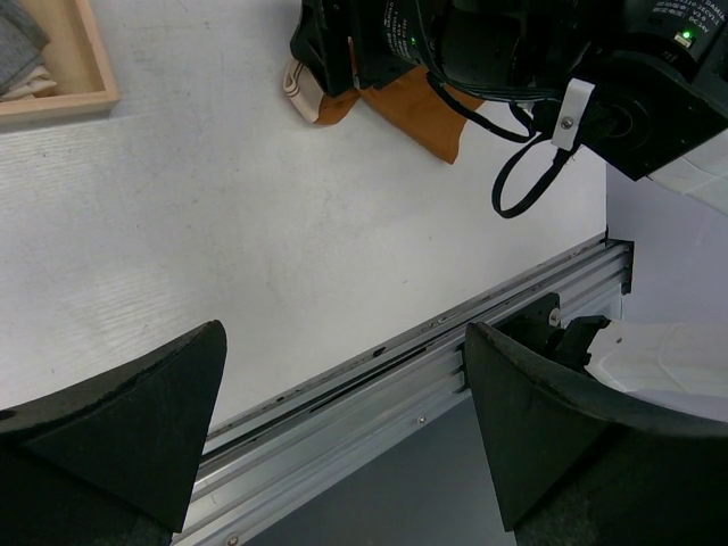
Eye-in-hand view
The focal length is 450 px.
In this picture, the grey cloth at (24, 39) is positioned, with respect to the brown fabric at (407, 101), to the left.
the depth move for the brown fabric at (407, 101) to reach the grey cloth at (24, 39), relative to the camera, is closer
